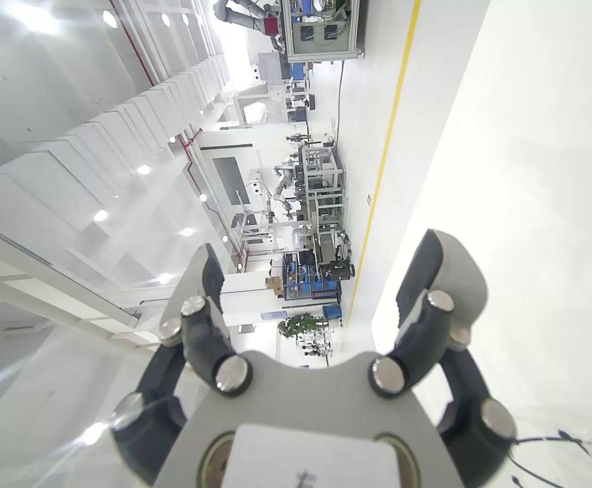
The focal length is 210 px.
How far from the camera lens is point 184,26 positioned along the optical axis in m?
4.84

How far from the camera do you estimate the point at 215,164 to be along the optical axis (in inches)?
250.06

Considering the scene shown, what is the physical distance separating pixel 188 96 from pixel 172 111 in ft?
2.02

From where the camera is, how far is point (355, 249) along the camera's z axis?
3.85m

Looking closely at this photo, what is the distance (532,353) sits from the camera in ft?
0.71

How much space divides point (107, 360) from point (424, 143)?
6.57 metres

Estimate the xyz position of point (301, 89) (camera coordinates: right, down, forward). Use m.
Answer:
(-0.343, -3.791, 5.623)

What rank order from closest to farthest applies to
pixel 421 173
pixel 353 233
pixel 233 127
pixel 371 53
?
pixel 421 173 → pixel 371 53 → pixel 353 233 → pixel 233 127

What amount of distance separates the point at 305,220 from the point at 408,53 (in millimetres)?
3672

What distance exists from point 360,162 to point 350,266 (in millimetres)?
2011

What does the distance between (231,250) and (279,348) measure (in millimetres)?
3467

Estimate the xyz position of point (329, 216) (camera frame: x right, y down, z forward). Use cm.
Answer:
(38.4, -28.9, 494.0)

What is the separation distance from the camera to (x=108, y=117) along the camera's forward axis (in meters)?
3.22

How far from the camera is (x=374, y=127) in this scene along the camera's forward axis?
2.40 metres

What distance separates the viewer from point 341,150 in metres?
4.33

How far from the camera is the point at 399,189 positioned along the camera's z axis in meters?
1.94

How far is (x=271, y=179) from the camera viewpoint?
6388mm

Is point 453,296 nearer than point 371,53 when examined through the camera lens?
Yes

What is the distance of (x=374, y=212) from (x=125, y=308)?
5.51 m

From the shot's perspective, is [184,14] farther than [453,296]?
Yes

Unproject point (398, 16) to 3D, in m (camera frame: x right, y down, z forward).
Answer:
(0.689, -1.713, 1.670)

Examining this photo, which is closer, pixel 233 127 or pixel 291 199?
pixel 291 199

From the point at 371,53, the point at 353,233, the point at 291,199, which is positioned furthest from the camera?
the point at 291,199
